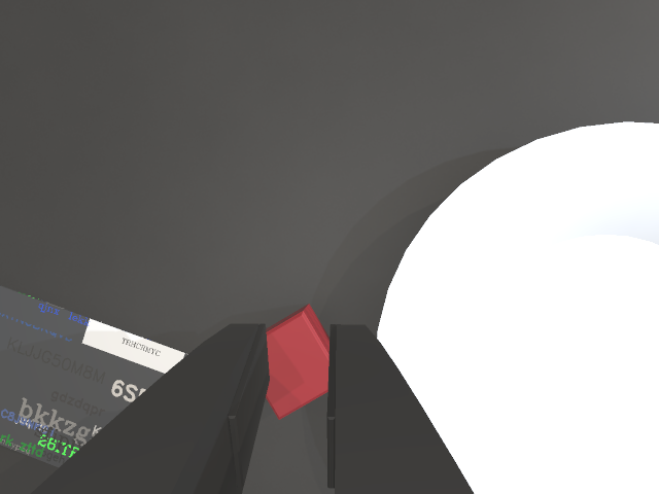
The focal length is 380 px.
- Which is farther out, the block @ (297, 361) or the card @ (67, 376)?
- The card, by depth.
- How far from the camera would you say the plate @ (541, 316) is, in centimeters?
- The depth is 12.2 centimeters.
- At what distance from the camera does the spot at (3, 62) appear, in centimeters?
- 13.8 centimeters.
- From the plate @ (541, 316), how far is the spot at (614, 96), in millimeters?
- They're about 75 millimeters apart.
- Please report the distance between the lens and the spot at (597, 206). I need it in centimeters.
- Looks like 11.6 centimeters.
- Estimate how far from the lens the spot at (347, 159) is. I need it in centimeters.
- Around 13.0 centimeters.
